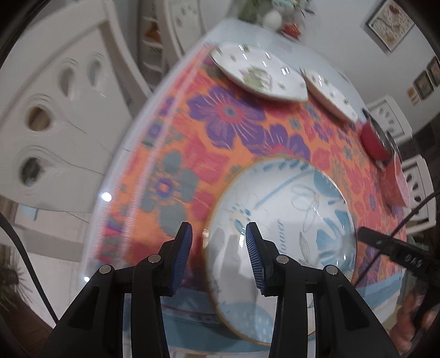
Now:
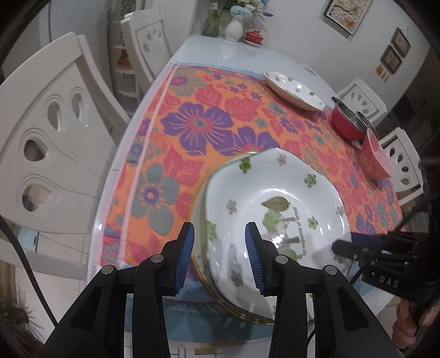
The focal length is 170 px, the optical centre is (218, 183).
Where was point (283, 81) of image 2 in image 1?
[320, 83]
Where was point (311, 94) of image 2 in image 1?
[345, 101]
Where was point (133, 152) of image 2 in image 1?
[150, 133]
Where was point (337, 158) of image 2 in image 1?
[361, 176]
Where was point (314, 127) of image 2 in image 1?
[345, 138]
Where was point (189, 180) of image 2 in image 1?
[210, 177]
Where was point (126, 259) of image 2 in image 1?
[127, 256]
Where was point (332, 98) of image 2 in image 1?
[362, 110]
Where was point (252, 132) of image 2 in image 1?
[284, 132]
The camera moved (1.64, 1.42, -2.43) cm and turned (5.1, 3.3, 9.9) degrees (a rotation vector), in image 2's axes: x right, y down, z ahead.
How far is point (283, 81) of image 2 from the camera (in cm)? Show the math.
In image 1: (320, 83)
Lens distortion: too large to triangulate
Depth ~ 41.0 cm
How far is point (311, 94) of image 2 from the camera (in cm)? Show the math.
In image 1: (345, 101)
Lens distortion: too large to triangulate
Depth ~ 39.7 cm
